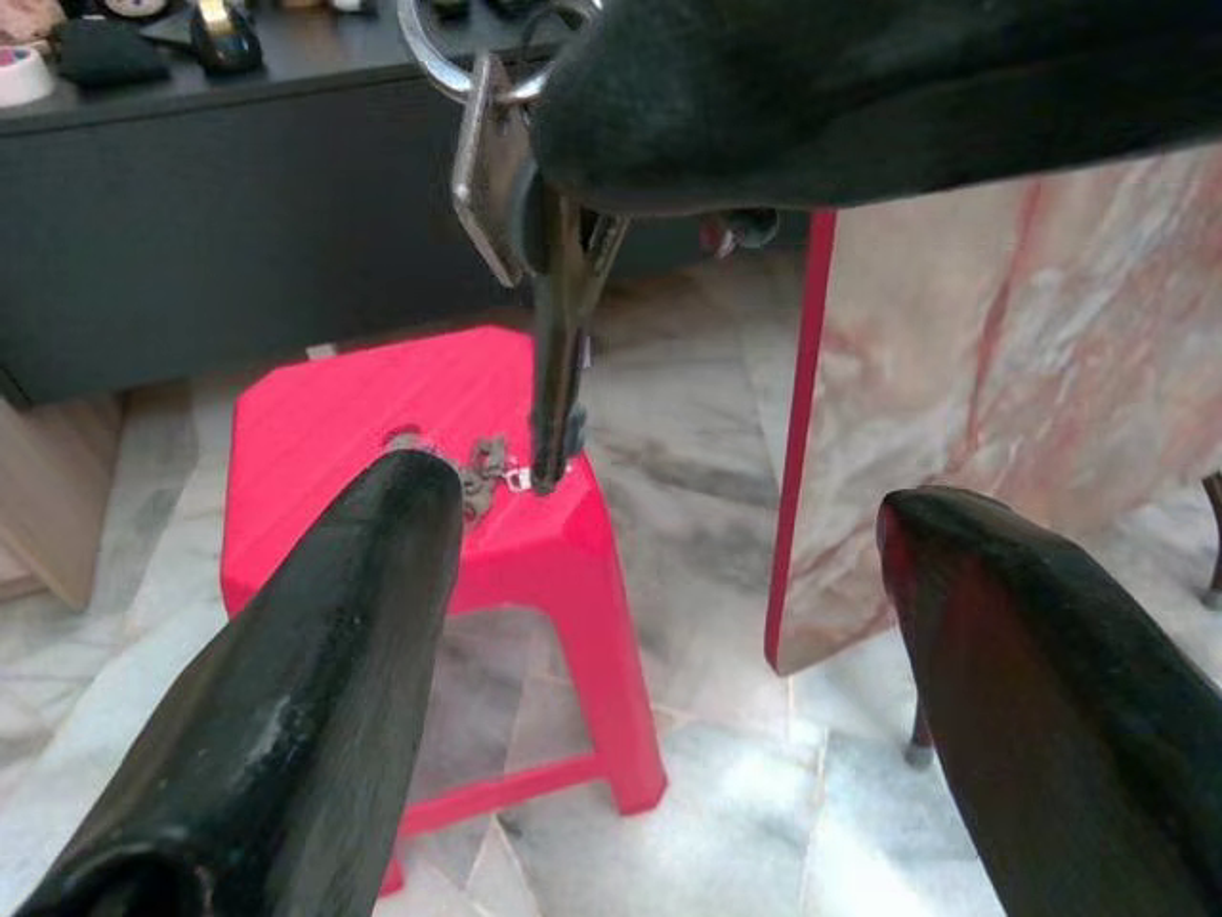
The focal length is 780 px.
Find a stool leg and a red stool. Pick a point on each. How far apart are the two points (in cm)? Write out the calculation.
Stool leg: at (596, 635), depth ≈ 56.0 cm
Red stool: at (312, 421), depth ≈ 64.8 cm
Difference in the image plane ≈ 28.8 cm
Depth difference = 64.8 - 56.0 = 8.8 cm
Straight-line distance = sqrt(difference in the image plane^2 + depth difference^2) = sqrt(28.8^2 + 8.8^2) = 30.1 cm
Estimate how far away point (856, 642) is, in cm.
71.3
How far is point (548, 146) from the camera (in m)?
0.08
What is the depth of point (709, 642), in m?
0.99
